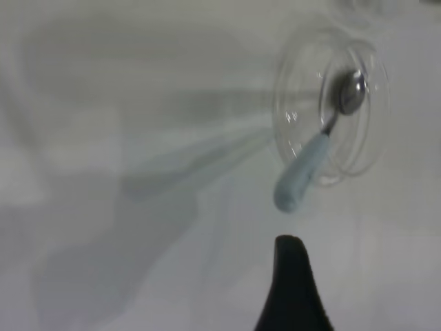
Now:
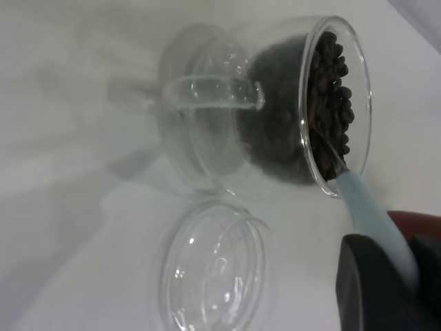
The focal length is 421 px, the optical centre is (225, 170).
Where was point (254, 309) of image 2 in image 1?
[368, 155]
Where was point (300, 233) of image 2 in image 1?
[411, 96]
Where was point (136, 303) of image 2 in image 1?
[279, 114]
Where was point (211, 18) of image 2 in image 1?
out of view
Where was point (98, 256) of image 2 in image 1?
[252, 59]
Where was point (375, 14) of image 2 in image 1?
out of view
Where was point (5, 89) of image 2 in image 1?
out of view
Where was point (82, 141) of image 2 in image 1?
out of view
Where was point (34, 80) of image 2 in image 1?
out of view
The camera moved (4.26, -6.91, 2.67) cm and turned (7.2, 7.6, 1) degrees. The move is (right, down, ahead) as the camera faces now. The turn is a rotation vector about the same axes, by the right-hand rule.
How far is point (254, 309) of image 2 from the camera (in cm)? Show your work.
Same point in image 1: (368, 155)
Lens distortion: small
With the camera's turn undone = (368, 155) rotated by (-7.2, -7.6, -1) degrees = (309, 206)
Disparity in y = 206 − 309 = -103 px
Pixels from centre = 206 − 170 = 36 px
Depth = (focal length × move down − pixels from centre × move ahead) / disparity = (421 × (-6.91) − 36 × 2.67) / (-103) = (-2909.11 − 96.12) / (-103) = -3005.23 / (-103) = 29.2 cm
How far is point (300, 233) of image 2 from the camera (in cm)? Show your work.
Same point in image 1: (411, 96)
Lens distortion: small
With the camera's turn undone = (411, 96) rotated by (-7.2, -7.6, -1) degrees = (345, 149)
Disparity in y = 149 − 233 = -84 px
Pixels from centre = 149 − 170 = -21 px
Depth = (focal length × move down − pixels from centre × move ahead) / disparity = (421 × (-6.91) − (-21) × 2.67) / (-84) = (-2909.11 − (-56.07)) / (-84) = -2853.04 / (-84) = 34.0 cm
